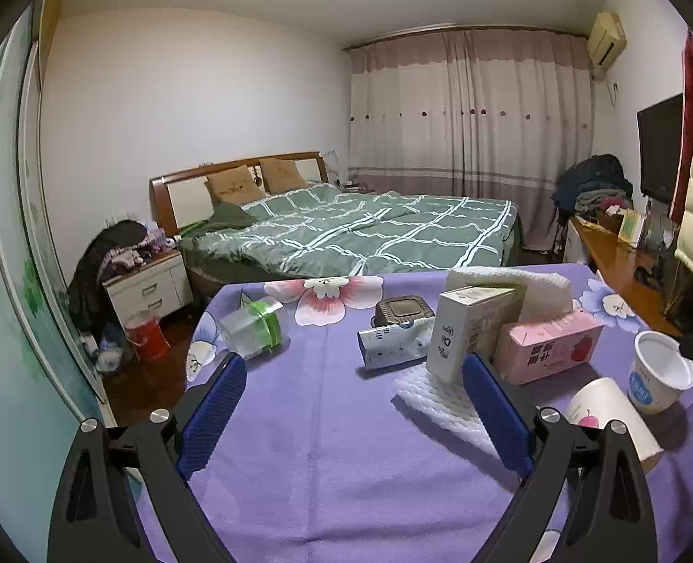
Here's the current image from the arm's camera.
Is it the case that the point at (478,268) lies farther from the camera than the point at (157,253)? No
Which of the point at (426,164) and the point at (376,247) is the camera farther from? The point at (426,164)
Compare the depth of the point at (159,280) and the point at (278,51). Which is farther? The point at (278,51)
